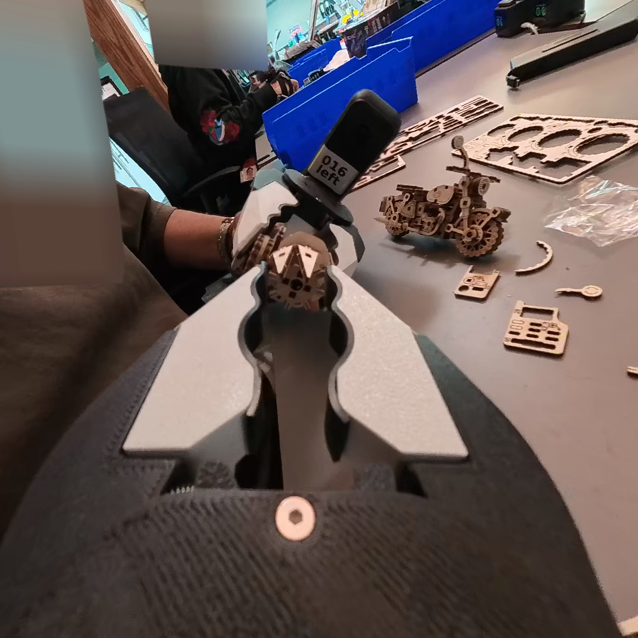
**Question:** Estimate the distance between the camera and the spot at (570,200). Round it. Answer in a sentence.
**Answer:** The spot at (570,200) sits 0.26m from the camera.

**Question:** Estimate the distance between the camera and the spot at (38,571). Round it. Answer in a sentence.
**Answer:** The spot at (38,571) sits 0.05m from the camera.

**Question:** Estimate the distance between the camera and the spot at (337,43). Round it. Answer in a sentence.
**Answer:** The spot at (337,43) sits 1.59m from the camera.

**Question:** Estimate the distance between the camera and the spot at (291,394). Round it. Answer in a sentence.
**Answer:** The spot at (291,394) sits 0.25m from the camera.

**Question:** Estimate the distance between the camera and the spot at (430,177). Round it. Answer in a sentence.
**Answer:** The spot at (430,177) sits 0.39m from the camera.

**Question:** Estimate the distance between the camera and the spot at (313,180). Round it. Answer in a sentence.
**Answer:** The spot at (313,180) sits 0.29m from the camera.

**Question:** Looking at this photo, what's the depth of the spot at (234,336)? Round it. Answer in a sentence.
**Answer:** From where the picture was taken, the spot at (234,336) is about 0.09m away.

